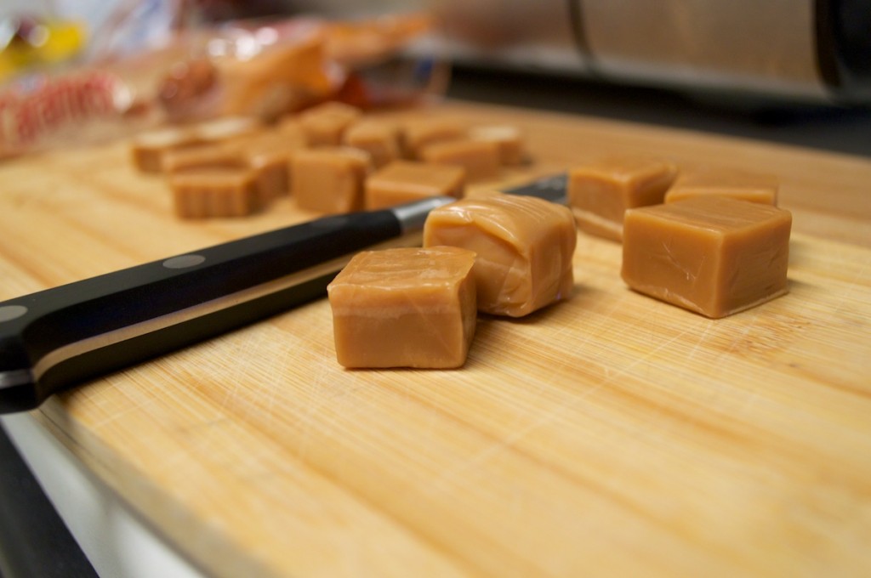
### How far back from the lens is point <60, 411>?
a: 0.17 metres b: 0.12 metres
a

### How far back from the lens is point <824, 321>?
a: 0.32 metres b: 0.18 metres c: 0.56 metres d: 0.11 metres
b

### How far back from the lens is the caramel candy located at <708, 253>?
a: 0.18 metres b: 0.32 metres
a

